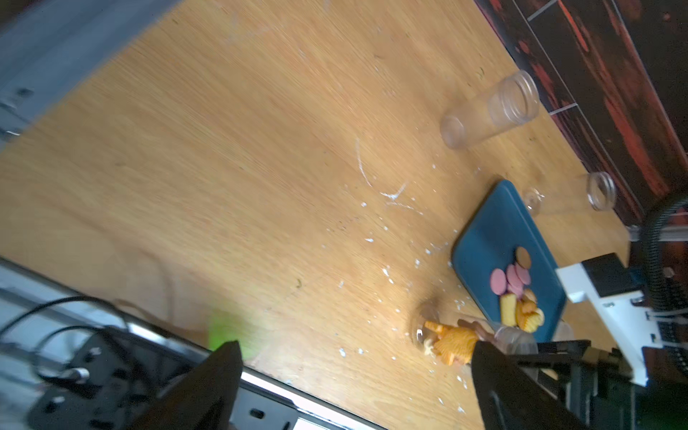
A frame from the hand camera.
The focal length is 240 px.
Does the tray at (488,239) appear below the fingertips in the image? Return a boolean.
False.
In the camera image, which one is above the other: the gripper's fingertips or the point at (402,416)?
In the camera image, the gripper's fingertips are above the point at (402,416).
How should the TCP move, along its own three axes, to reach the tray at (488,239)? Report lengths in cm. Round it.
The gripper should go 25 centimetres right, 14 centimetres down and 31 centimetres forward.
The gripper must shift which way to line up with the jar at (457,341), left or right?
I'm going with right.
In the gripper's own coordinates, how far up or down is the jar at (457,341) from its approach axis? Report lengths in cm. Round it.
The up/down move of the end effector in its own frame that lines it up with the jar at (457,341) is 16 centimetres down.
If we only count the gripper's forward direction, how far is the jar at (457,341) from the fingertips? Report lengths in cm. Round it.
I'd say 13 centimetres.
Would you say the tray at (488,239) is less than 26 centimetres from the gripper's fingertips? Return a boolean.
false
